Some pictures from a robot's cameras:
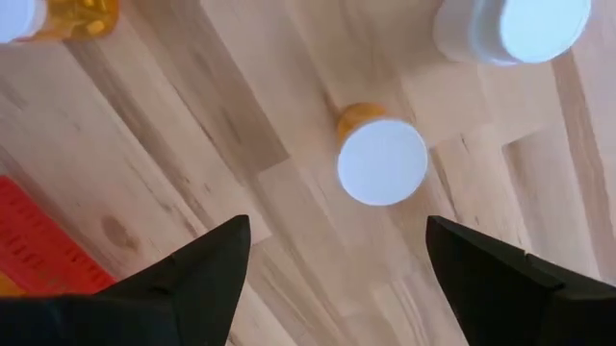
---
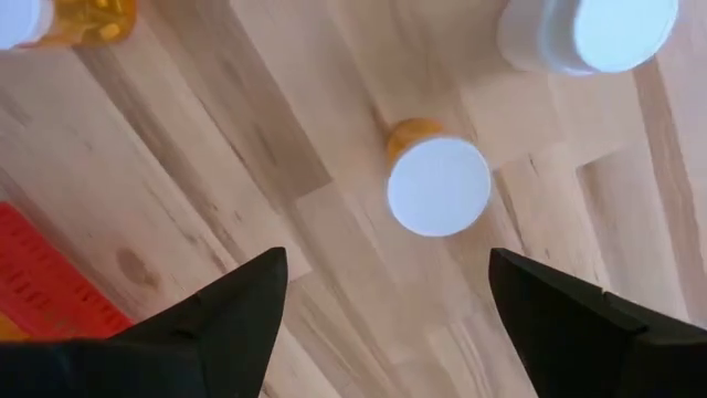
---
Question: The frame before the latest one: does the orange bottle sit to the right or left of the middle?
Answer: Left

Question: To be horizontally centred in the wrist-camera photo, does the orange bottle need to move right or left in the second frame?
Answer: Right

